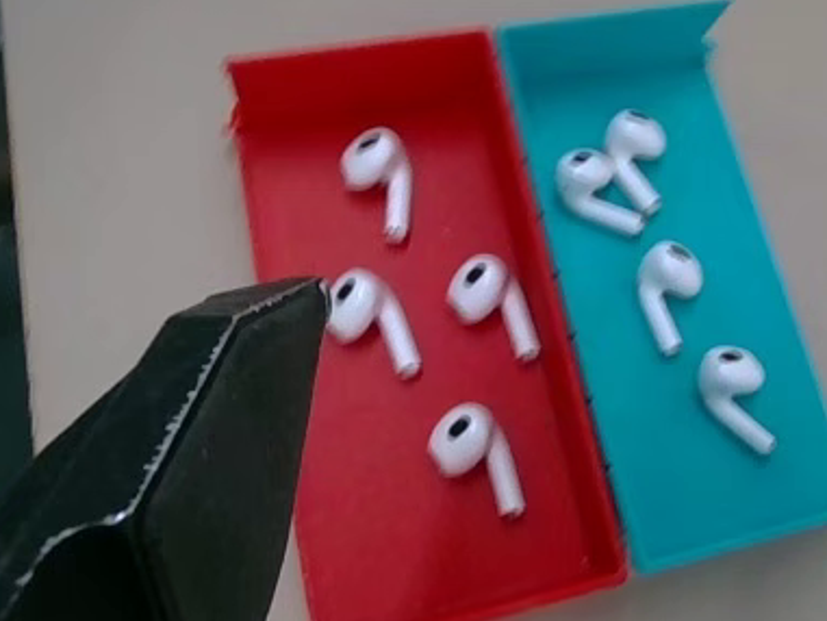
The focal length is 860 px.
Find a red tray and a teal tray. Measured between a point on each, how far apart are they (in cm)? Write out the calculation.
Red tray: pixel (406, 552), depth ≈ 20.9 cm
Teal tray: pixel (697, 498), depth ≈ 22.9 cm
Offset across the image ≈ 7.5 cm
Depth offset = 22.9 − 20.9 = 2.0 cm
Total distance = √(offset across the image² + depth offset²) = √(7.5² + 2.0²) = 7.8 cm
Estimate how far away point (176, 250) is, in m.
0.230
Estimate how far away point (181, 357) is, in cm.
7.1
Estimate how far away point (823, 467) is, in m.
0.235
